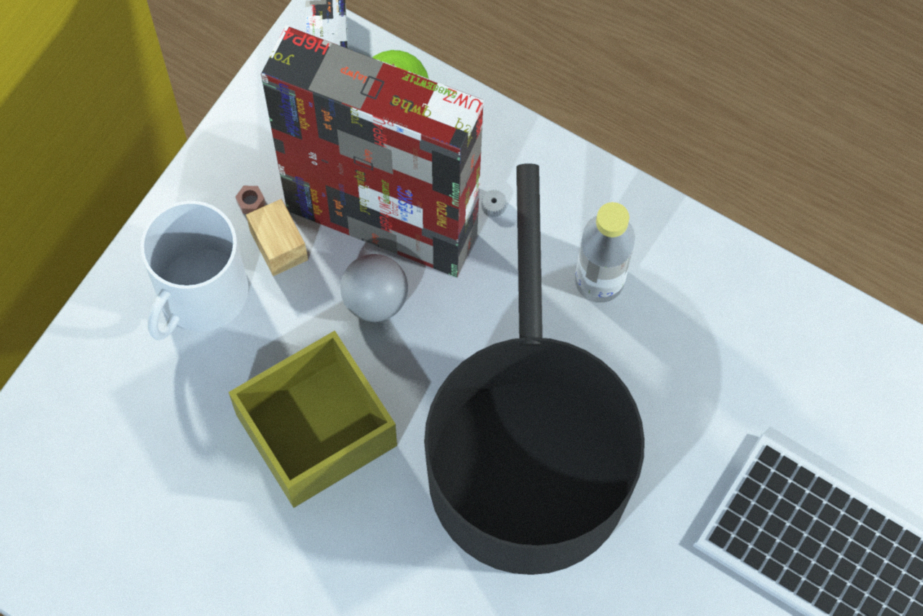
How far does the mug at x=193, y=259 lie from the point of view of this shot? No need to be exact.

1.8 metres

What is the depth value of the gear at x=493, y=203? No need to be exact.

1.9 metres

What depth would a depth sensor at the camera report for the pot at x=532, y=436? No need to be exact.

1.8 metres

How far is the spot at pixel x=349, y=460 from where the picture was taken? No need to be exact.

1.7 metres

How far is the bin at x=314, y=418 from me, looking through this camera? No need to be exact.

1.8 metres

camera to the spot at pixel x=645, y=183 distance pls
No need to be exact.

1.9 metres

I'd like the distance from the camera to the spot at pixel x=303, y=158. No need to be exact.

1.7 metres

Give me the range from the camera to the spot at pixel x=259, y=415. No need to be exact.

1.8 metres

